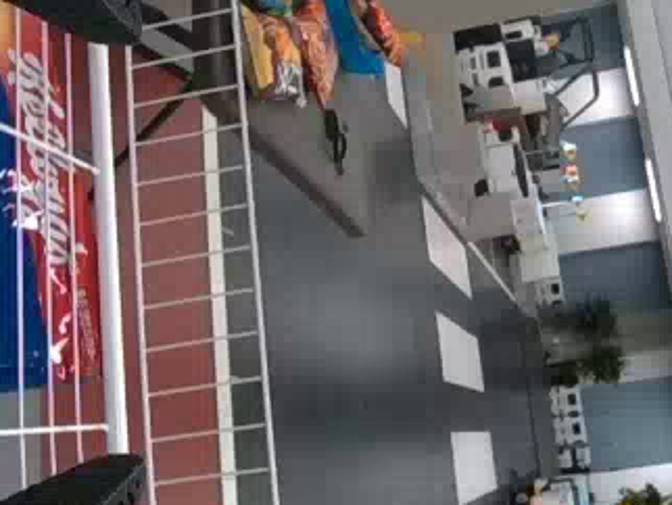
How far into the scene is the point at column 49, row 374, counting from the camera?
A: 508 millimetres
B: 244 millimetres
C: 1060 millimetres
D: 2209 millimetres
A
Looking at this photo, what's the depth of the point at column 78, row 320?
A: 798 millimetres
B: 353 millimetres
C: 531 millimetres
C
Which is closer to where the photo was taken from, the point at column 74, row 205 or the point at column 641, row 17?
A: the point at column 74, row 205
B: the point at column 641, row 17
B
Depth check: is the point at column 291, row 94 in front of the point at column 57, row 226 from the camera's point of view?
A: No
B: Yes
A
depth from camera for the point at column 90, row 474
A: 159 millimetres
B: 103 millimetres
A
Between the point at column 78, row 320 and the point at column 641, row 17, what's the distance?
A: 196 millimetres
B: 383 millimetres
B
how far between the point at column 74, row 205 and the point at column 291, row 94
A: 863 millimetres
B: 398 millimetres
A
